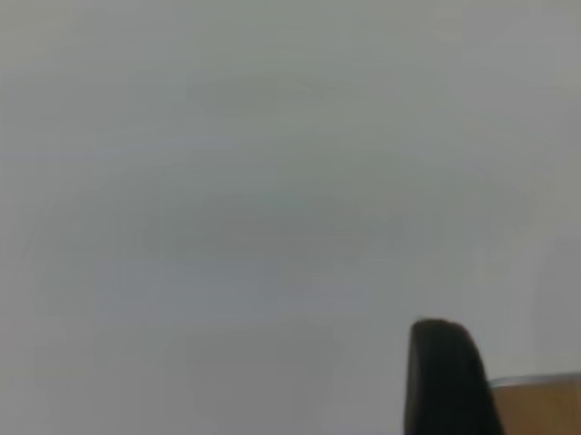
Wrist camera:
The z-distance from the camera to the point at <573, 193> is 0.508 m.
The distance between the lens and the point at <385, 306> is 0.485 m.
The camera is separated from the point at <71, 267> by 0.495 m.
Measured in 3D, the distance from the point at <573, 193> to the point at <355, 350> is 0.156 m.
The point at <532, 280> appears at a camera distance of 0.489 m.
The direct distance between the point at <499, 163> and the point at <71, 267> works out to 0.252 m.
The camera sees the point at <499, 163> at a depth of 0.516 m.
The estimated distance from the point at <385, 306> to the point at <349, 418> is 0.064 m.
